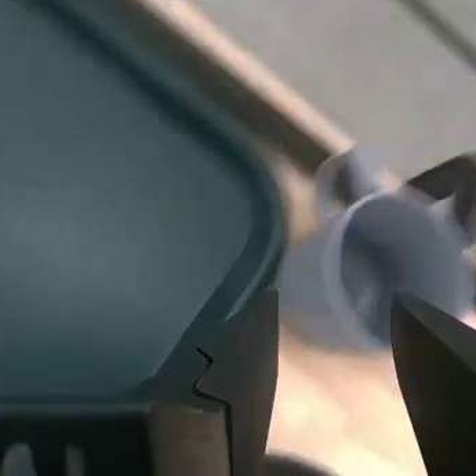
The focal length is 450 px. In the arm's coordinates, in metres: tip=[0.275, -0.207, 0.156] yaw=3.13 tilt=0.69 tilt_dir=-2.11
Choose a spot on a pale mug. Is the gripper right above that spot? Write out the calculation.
Pale mug: at (381, 261)
Where the gripper would land: (199, 320)
Offset right in the picture ≈ 0.107 m
Offset up in the picture ≈ 0.037 m
Picture right, in the arm's axes = (cos(yaw), sin(yaw)) = (cos(3.13), sin(3.13)) = (-1.000, 0.012)
Picture up, in the arm's axes = (-sin(yaw), cos(yaw)) = (-0.012, -1.000)
Move = offset right × picture right + offset up × picture up = 0.107 × (-1.000, 0.012) + 0.037 × (-0.012, -1.000) = (-0.107, -0.036) m
Target = tip + move = (0.275, -0.207) + (-0.107, -0.036) = (0.168, -0.243) m
Distance to move = √((-0.107)² + (-0.036)²) = 0.113 m
Lined up (within 0.02 m)? 0.113 ≥ 0.02, so no
